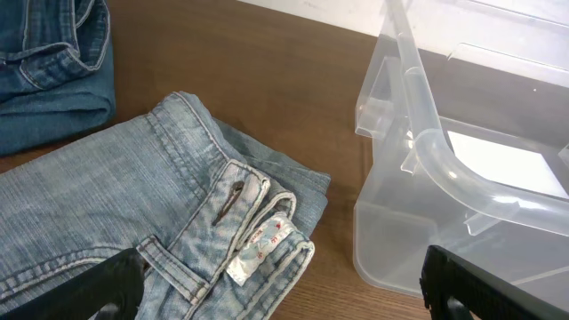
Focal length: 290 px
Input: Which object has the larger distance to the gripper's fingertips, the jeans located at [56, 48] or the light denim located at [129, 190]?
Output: jeans
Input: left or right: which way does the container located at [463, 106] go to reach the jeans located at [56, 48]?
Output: left
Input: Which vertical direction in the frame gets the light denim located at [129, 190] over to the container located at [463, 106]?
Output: up
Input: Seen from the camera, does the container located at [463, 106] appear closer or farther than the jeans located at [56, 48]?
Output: farther
